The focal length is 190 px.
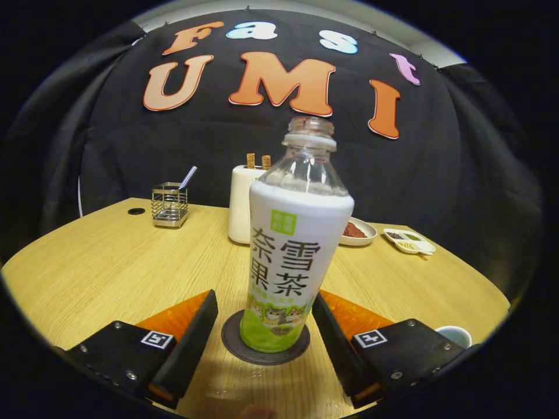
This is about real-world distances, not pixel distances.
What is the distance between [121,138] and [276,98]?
58.1 centimetres

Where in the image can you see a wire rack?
[169,205]

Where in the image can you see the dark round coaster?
[265, 358]

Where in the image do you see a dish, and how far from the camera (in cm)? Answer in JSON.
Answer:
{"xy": [358, 231], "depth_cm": 44.9}

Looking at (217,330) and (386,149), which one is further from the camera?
(386,149)

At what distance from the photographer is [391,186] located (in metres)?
0.61

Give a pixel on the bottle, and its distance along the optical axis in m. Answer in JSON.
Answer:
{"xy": [296, 244], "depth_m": 0.085}

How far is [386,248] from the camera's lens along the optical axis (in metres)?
0.40

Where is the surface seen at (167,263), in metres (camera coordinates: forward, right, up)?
(0.233, -0.163, -0.089)

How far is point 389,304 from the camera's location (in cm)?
20.6

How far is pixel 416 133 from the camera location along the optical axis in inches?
22.15

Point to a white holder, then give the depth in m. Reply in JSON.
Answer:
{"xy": [241, 203], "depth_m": 0.314}

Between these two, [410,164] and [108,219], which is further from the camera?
[410,164]

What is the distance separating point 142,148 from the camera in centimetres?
50.5

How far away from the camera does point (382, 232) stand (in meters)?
0.51

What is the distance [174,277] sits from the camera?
0.683 feet

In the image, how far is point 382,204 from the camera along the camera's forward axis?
63.5cm

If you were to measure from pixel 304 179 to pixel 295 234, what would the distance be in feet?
0.09

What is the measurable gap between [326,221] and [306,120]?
60 mm

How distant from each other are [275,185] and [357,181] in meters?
0.58

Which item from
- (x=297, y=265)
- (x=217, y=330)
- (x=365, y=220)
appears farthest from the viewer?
(x=365, y=220)

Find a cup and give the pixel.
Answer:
(455,336)

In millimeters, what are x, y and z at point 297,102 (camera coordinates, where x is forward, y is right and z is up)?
(493, 62, 376)
